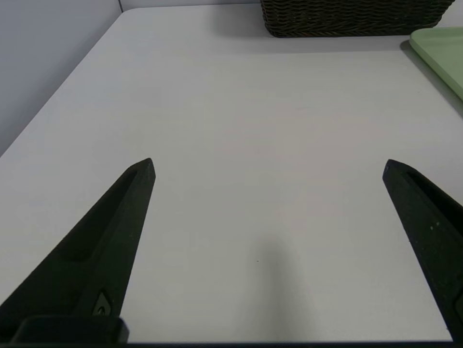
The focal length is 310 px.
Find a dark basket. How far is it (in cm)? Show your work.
Position in the image: (351, 20)
Opposite edges: (263, 19), (441, 19)
Size in the image = 441 - 263 = 178 px
Physical size ≈ 23.6 cm
Distance = focal length * physical size / size in the image = 310 * 23.6 / 178 = 41.1 cm
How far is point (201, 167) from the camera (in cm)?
25.6
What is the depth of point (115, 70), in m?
0.386
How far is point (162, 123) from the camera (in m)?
0.303
